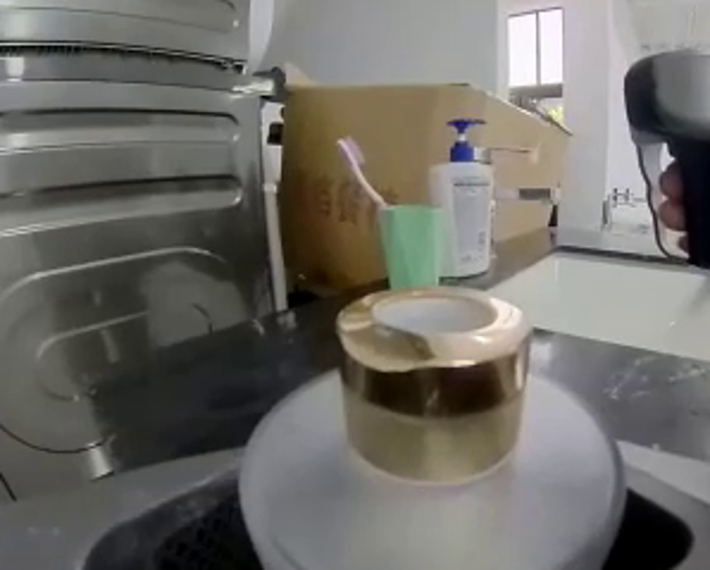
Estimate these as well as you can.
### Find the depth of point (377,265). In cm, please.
71.9 cm

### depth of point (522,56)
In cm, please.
436.4 cm

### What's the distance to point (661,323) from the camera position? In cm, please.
26.2 cm

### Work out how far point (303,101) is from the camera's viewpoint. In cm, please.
77.2 cm

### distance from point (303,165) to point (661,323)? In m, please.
0.767 m

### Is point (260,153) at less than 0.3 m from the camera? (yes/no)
no

